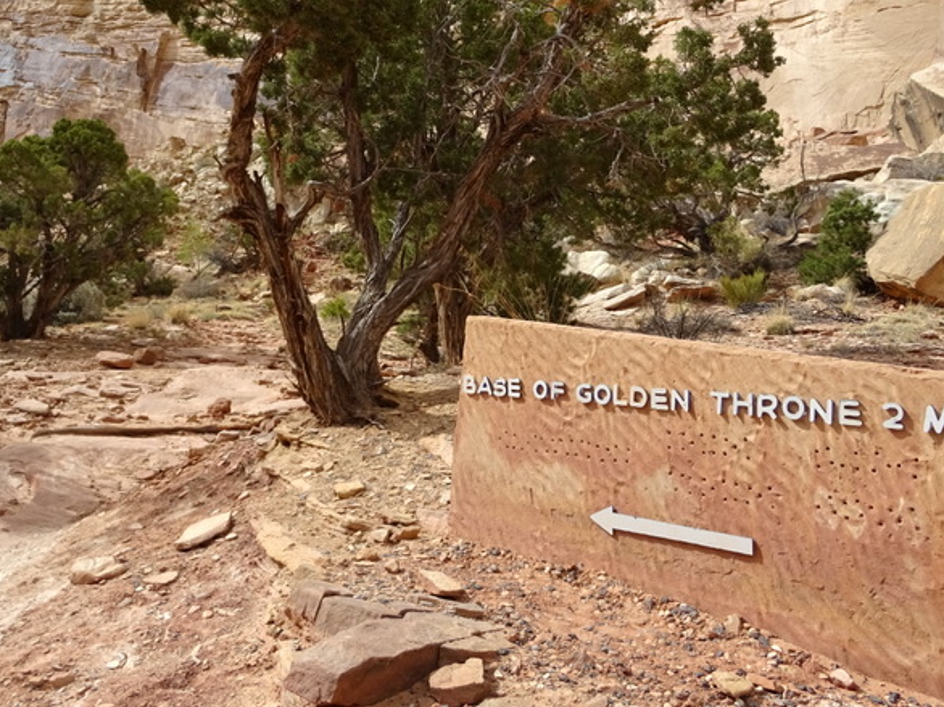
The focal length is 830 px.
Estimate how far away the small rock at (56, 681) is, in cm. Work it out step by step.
Edges: (32, 687), (76, 673)
True size ≈ 16.8 cm
Size in the image = √((76 − 32)² + (687 − 673)²) = 46 px
Depth = focal length × true size / size in the image = 830 × 16.8 / 46 = 303.1 cm
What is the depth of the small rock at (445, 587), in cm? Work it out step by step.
Edges: (417, 576), (467, 594)
True size ≈ 20.9 cm
Size in the image = √((467 − 417)² + (594 − 576)²) = 53 px
Depth = focal length × true size / size in the image = 830 × 20.9 / 53 = 327.3 cm
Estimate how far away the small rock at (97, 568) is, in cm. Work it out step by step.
Edges: (69, 575), (126, 566)
True size ≈ 27.9 cm
Size in the image = √((126 − 69)² + (575 − 566)²) = 58 px
Depth = focal length × true size / size in the image = 830 × 27.9 / 58 = 399.3 cm
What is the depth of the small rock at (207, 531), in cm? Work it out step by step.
Edges: (175, 545), (233, 520)
True size ≈ 32.5 cm
Size in the image = √((233 − 175)² + (545 − 520)²) = 63 px
Depth = focal length × true size / size in the image = 830 × 32.5 / 63 = 428.2 cm
